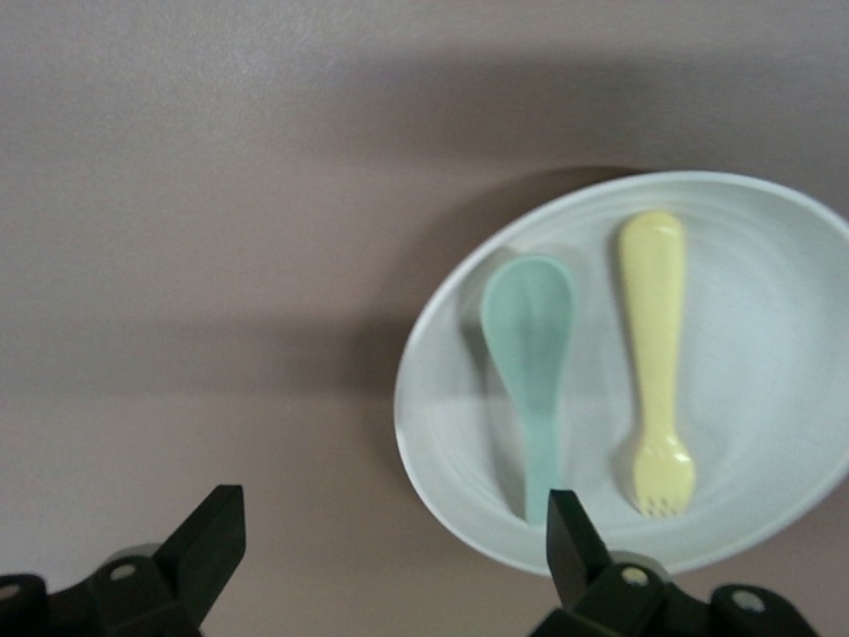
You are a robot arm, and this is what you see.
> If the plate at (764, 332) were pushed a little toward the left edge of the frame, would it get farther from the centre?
No.
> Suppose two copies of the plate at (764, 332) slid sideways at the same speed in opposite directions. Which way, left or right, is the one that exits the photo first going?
Right.
